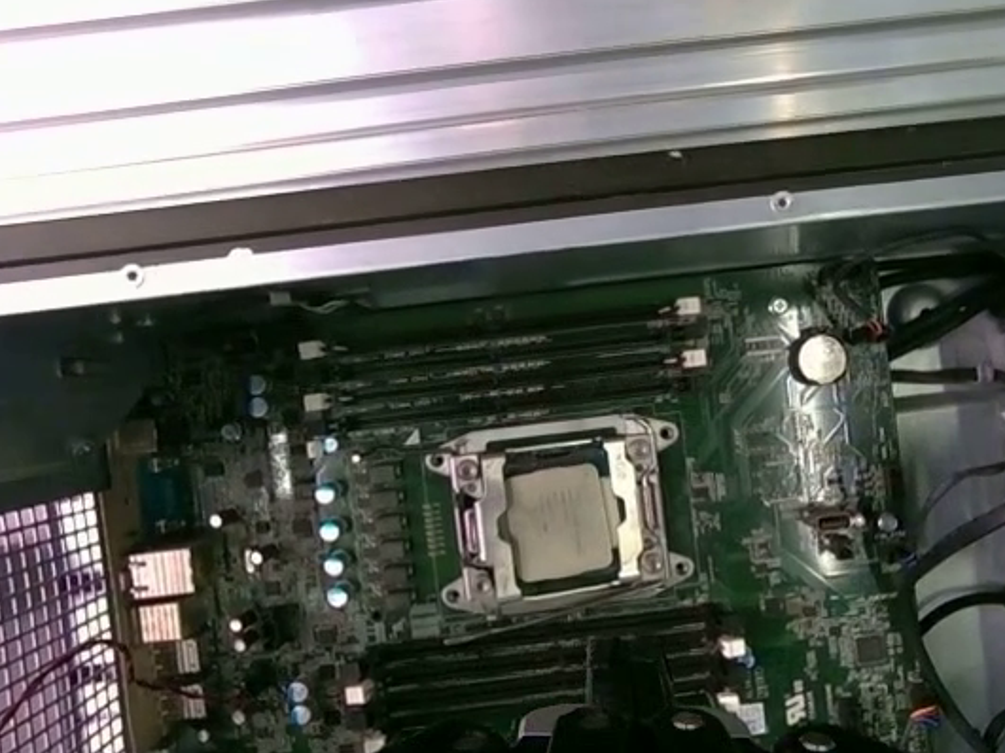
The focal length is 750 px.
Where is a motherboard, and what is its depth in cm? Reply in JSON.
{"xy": [407, 507], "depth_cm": 30.7}
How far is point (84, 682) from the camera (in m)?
0.308
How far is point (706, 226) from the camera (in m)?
0.161
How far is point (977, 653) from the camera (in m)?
0.328
